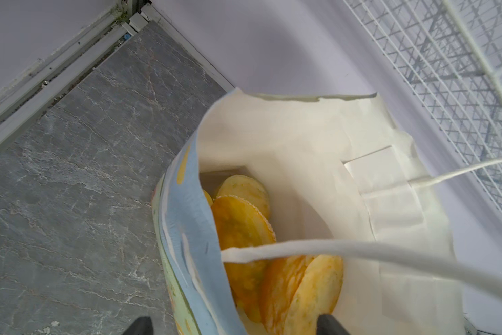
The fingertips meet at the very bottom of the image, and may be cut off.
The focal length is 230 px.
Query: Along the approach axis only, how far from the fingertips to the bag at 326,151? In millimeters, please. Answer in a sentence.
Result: Counting only the direction the gripper points, the bag at 326,151 is ahead of the jaw tips by 130 millimeters.
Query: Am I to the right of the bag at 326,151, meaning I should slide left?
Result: no
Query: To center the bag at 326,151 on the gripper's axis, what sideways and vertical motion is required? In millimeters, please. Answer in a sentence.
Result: It's 85 millimeters right and 35 millimeters up in the gripper's frame.
